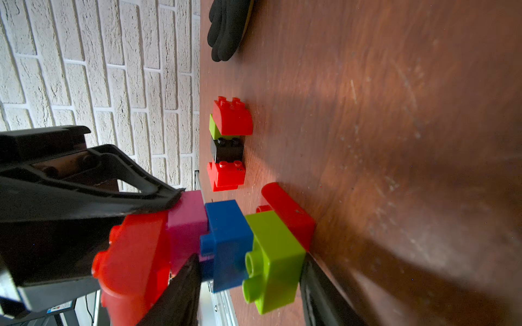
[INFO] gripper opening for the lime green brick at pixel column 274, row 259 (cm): 2.6
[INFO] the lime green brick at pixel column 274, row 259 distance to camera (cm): 7.8
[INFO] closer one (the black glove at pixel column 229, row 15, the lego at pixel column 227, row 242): lego
